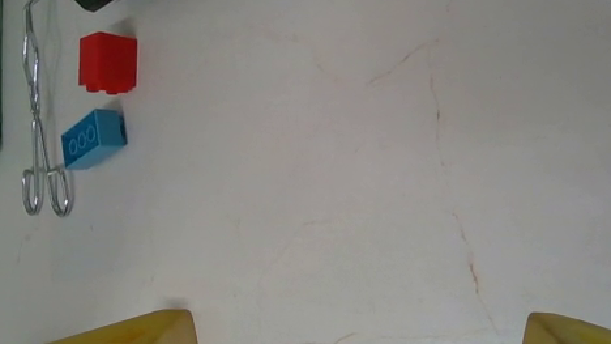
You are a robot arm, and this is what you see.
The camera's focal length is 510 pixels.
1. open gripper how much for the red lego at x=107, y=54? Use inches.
1.6 in
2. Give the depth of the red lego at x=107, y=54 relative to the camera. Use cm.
39.1 cm
